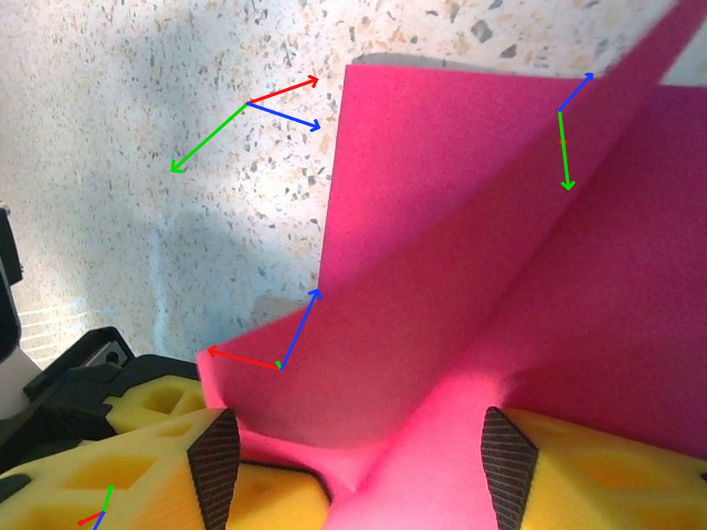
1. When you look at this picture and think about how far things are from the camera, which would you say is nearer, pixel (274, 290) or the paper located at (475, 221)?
paper located at (475, 221)
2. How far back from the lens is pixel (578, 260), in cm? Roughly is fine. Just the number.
8
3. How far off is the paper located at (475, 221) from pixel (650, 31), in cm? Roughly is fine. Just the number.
4
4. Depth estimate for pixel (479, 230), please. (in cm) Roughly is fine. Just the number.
9
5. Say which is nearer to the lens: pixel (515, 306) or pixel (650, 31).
pixel (650, 31)
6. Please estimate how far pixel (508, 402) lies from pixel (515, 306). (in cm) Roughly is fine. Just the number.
2
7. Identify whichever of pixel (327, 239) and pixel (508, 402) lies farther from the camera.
pixel (327, 239)
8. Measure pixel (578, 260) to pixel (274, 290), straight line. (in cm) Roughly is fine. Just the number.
10
